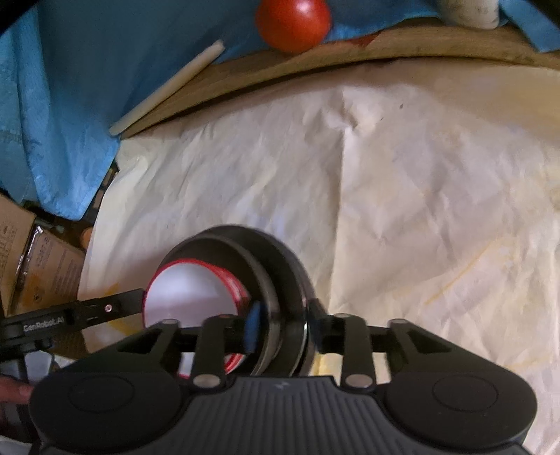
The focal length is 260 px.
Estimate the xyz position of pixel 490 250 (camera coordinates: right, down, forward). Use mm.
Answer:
(153, 5, 148)

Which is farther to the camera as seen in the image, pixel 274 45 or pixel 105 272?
pixel 105 272

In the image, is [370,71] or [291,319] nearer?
[291,319]

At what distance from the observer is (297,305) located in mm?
151

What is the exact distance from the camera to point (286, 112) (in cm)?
26.4

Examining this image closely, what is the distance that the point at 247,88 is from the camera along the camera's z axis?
28.6 centimetres

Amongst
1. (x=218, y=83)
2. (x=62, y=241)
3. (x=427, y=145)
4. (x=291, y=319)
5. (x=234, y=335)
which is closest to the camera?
(x=234, y=335)

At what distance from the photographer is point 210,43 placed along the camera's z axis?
247 millimetres

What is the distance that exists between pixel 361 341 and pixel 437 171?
0.565 ft

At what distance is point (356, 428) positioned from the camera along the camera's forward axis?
40 mm

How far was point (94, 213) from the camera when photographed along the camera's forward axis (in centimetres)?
37.7

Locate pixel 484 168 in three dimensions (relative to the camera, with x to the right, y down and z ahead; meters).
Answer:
(0.166, -0.062, 0.162)

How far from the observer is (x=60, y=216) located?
330 millimetres

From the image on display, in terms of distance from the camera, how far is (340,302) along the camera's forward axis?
0.190 m

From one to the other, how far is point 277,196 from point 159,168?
0.751ft

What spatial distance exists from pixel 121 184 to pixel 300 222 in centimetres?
33.1

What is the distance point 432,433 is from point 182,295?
16.6 cm

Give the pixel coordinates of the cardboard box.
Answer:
[42,266]
